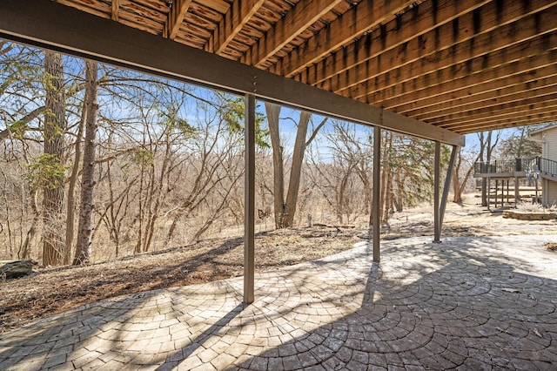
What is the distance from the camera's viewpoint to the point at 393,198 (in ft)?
37.0

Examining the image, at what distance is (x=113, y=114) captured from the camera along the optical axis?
6320 millimetres

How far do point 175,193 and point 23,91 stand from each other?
4.84m

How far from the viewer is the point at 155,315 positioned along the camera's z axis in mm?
2383

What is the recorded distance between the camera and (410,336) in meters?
2.08

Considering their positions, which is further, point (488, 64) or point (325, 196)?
point (325, 196)

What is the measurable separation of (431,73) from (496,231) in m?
6.12

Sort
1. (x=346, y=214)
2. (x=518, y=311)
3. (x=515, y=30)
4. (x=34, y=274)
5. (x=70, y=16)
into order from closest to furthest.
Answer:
(x=70, y=16), (x=515, y=30), (x=518, y=311), (x=34, y=274), (x=346, y=214)

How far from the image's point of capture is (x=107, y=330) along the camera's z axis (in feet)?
7.00

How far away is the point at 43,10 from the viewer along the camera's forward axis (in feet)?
5.09

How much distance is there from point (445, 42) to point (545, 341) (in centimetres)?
262

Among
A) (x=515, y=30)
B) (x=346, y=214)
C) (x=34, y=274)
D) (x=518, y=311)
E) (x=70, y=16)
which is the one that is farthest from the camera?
(x=346, y=214)

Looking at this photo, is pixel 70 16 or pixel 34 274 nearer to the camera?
pixel 70 16

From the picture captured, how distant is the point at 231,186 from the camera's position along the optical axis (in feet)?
32.9

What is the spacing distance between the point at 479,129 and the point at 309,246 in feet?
13.6

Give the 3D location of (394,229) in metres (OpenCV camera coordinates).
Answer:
(3.58, 1.35, 7.70)

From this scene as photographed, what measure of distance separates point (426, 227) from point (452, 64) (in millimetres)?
6398

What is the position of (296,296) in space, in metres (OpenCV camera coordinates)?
(0.20, 1.25, 2.81)

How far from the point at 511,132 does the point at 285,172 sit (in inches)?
745

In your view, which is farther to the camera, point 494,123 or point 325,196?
point 325,196

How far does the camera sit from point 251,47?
2439mm

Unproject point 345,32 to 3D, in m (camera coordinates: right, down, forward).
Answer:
(0.54, -1.24, 2.04)

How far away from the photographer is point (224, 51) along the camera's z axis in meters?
2.51
